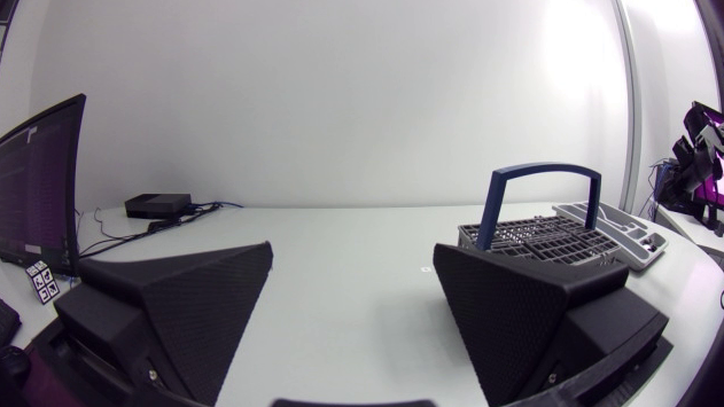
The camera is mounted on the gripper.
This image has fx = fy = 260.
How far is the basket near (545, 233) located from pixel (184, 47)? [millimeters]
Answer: 1076
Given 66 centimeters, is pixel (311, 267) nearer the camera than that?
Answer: yes
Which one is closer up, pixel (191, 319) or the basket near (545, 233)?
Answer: pixel (191, 319)
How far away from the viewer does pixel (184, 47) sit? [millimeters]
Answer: 611
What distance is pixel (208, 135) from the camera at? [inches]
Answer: 28.3
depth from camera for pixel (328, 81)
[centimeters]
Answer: 69.8
